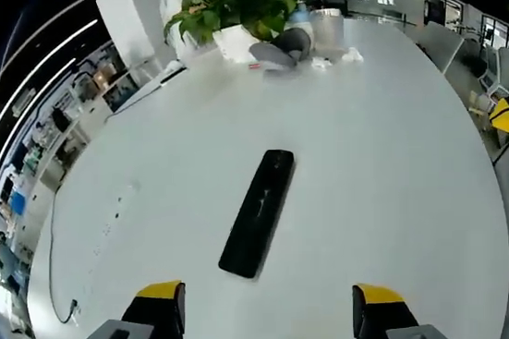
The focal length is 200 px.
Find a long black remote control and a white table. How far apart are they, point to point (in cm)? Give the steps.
Long black remote control: at (257, 212), depth ≈ 19.8 cm
White table: at (381, 163), depth ≈ 21.2 cm
Offset across the image ≈ 16.0 cm
Depth offset = 21.2 − 19.8 = 1.4 cm
Straight-line distance = √(offset across the image² + depth offset²) = √(16.0² + 1.4²) = 16.1 cm
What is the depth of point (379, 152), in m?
0.221
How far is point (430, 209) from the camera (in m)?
0.167
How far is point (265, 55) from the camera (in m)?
0.349
